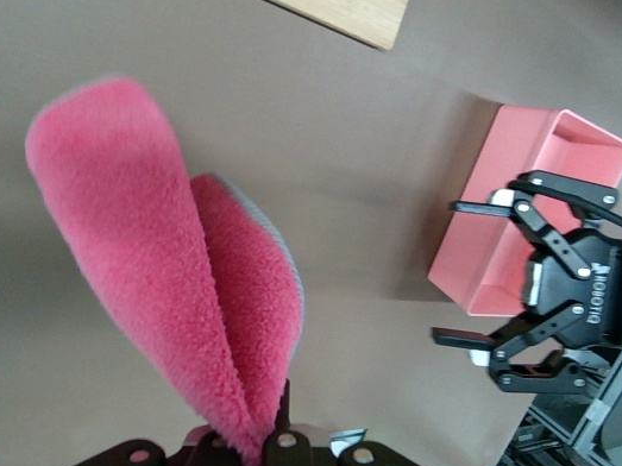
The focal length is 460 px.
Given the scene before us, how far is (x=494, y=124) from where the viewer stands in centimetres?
70.7

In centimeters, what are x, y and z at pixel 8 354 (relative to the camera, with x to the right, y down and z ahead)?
(-31.8, 12.8, 47.0)

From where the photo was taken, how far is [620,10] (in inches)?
29.54

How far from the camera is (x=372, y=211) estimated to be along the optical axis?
651mm

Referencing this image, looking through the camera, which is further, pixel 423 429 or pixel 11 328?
pixel 423 429

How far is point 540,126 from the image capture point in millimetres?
647

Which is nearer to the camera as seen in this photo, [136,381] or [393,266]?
[136,381]

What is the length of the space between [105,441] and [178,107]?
0.431 m

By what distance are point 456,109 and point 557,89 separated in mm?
222

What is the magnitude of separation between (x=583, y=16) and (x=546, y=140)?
238mm

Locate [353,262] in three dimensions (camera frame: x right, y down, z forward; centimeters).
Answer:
(6.1, 4.2, 67.3)

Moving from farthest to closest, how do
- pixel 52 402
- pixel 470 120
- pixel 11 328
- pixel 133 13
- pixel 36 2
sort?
pixel 470 120
pixel 52 402
pixel 11 328
pixel 133 13
pixel 36 2

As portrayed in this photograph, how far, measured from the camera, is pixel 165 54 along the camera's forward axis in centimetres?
43.2

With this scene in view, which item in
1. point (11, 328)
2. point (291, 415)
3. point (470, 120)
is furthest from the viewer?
point (291, 415)

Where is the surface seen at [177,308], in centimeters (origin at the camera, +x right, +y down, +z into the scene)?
(-3.9, 2.2, 13.4)

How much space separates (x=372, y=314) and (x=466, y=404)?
1.494 feet

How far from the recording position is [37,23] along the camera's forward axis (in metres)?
0.373

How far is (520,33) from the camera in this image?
2.168 ft

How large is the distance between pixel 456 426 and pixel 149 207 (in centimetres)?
108.1

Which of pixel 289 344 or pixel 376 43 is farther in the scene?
pixel 376 43

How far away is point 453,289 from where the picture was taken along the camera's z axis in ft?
2.395

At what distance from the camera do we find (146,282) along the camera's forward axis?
5.37 inches
